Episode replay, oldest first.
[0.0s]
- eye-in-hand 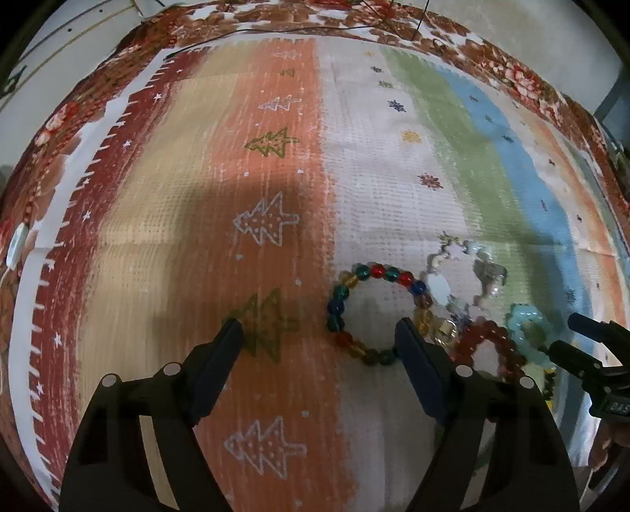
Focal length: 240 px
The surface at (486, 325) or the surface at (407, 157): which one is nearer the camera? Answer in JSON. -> {"answer": "surface at (486, 325)"}
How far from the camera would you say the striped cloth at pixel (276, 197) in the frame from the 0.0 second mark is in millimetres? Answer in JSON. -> {"answer_mm": 159}
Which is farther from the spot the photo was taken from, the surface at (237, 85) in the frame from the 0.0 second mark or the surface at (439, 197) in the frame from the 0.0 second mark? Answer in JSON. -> {"answer": "surface at (237, 85) in the frame from the 0.0 second mark"}
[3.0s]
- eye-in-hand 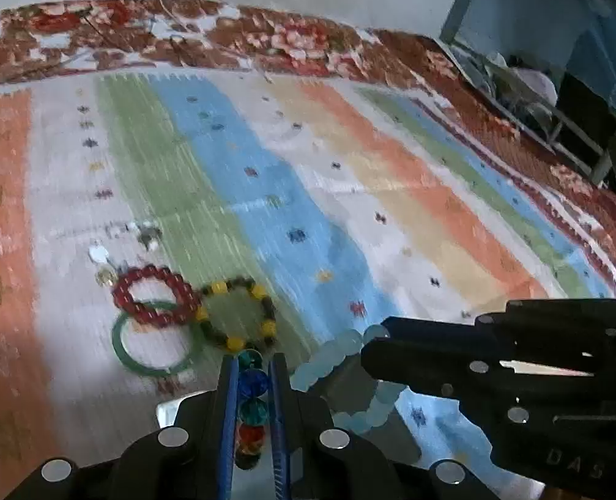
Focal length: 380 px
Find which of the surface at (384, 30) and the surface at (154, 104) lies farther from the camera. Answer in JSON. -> {"answer": "surface at (384, 30)"}
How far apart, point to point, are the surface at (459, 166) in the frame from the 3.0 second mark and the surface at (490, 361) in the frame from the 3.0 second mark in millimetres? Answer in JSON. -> {"answer_mm": 742}
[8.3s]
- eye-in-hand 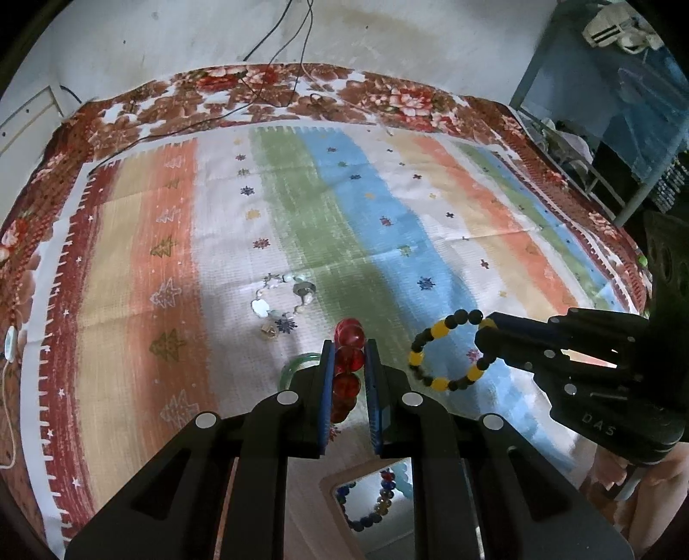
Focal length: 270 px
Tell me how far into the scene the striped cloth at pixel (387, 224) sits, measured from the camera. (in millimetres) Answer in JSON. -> {"answer_mm": 401}
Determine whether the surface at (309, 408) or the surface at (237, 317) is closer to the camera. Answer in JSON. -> {"answer": "surface at (309, 408)"}
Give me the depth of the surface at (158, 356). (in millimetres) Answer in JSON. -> {"answer_mm": 213}
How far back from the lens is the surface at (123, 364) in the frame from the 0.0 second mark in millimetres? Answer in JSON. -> {"answer_mm": 102}
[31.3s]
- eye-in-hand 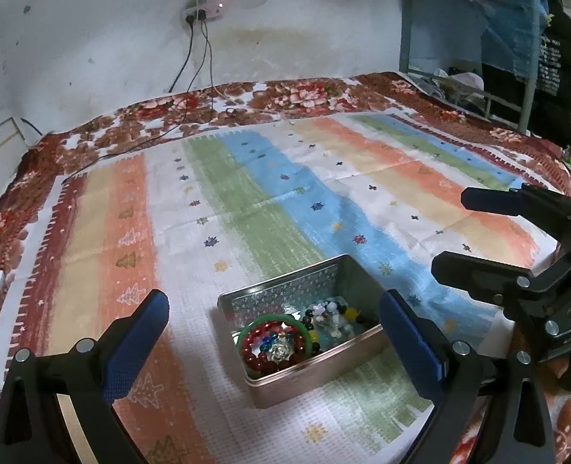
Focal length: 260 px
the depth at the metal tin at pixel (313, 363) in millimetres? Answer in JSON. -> {"answer_mm": 176}
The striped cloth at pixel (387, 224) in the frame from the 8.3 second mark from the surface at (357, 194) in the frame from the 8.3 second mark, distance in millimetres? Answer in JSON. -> {"answer_mm": 80}
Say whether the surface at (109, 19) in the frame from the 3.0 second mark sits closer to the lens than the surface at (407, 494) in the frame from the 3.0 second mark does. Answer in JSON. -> {"answer": false}
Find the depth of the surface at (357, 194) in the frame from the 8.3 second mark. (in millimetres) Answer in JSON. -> {"answer_mm": 431}
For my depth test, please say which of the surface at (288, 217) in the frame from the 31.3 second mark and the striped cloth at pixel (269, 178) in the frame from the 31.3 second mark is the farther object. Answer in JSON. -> {"answer": "striped cloth at pixel (269, 178) in the frame from the 31.3 second mark"}
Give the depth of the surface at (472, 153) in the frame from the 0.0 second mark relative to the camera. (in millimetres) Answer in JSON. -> {"answer_mm": 216}
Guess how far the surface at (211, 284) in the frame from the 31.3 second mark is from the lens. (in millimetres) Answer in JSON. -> {"answer_mm": 319}
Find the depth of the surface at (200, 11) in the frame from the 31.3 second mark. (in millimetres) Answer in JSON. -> {"answer_mm": 725}
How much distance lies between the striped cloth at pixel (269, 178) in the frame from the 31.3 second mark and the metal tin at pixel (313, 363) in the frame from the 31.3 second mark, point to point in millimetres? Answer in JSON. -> {"answer_mm": 419}
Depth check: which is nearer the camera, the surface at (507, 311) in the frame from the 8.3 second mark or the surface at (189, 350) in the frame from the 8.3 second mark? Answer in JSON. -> {"answer": "surface at (189, 350) in the frame from the 8.3 second mark"}
